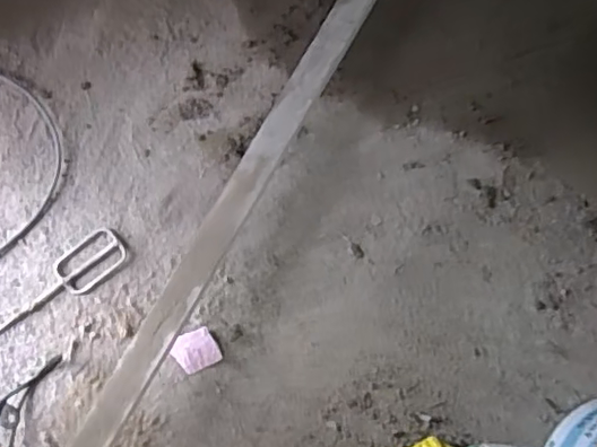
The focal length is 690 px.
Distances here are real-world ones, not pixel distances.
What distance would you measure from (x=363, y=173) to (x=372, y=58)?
17.6 centimetres

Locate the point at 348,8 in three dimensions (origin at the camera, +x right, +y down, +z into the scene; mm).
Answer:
(74, -320, 1026)

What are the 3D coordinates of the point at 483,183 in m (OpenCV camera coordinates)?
(0.274, -0.060, 1.040)

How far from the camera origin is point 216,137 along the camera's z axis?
102.8cm

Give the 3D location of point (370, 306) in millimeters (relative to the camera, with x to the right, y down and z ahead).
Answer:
(102, 119, 989)

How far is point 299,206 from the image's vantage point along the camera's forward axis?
101.5 cm

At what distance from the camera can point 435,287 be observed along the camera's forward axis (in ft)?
3.297

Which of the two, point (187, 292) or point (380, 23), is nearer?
point (187, 292)

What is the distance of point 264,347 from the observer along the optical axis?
3.173 ft

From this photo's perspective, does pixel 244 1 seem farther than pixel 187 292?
Yes

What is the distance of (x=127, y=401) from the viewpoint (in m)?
0.873

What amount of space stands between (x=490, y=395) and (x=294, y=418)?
280 millimetres

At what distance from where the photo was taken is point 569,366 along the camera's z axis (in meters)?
1.010

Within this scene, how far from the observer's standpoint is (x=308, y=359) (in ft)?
3.169

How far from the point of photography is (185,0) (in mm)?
1062

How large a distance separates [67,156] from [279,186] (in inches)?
12.59

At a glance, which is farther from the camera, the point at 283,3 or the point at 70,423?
the point at 283,3

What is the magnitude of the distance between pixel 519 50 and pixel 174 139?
1.769 feet

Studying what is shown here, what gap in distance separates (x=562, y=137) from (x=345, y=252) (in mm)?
378

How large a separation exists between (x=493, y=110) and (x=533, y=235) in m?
0.199

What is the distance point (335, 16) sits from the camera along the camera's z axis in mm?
1021
